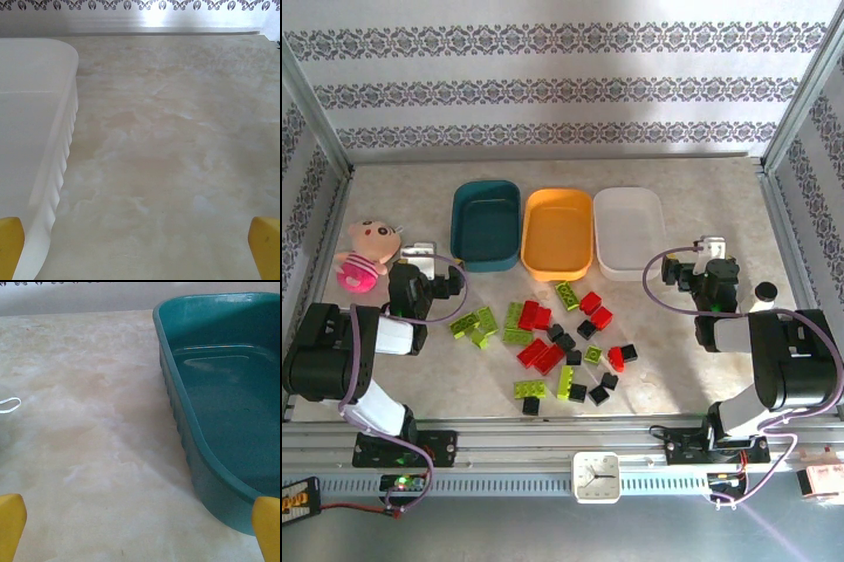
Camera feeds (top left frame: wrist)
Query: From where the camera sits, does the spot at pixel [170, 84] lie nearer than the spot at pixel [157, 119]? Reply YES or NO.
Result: NO.
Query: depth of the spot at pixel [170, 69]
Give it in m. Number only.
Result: 0.328
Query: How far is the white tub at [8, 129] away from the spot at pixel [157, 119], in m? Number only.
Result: 0.157
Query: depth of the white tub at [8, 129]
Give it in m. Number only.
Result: 0.234
